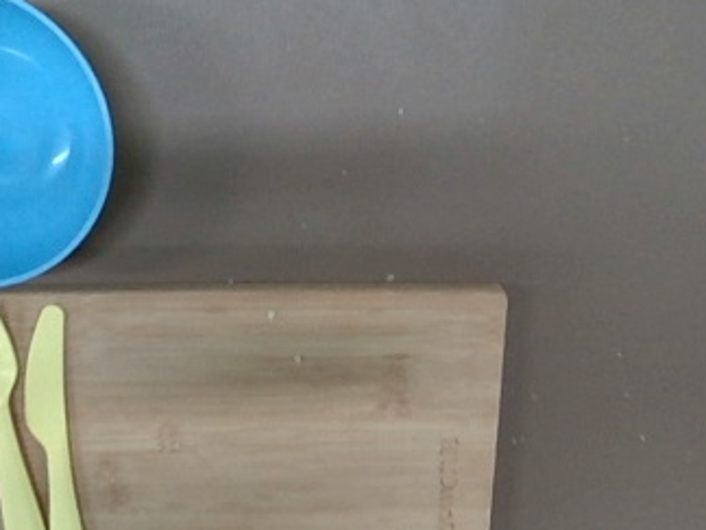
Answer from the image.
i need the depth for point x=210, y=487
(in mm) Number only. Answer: 456
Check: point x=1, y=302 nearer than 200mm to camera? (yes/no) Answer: no
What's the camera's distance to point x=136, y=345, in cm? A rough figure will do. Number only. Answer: 43
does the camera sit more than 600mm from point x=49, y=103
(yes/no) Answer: no
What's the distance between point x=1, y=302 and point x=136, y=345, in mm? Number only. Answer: 72
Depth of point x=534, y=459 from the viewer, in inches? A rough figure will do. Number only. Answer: 19
